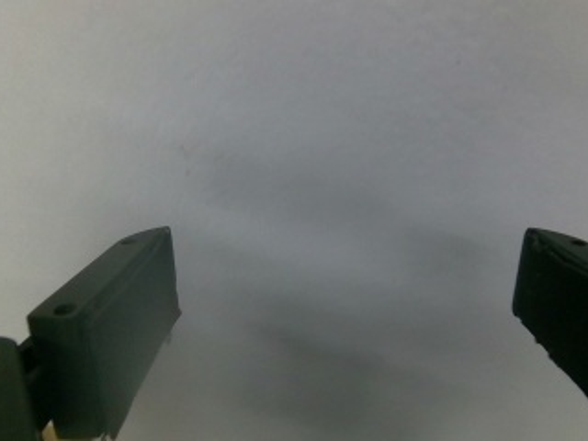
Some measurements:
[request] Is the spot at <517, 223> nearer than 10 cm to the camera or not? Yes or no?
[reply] no
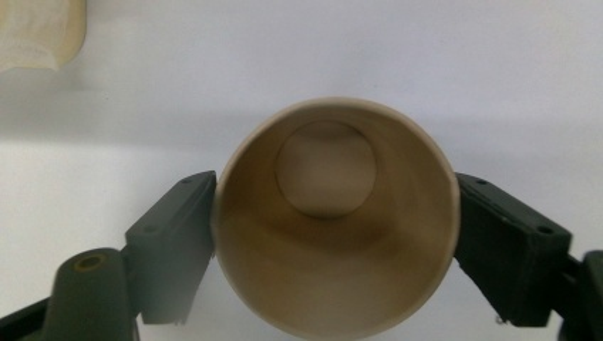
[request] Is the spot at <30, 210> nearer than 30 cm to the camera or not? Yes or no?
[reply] yes
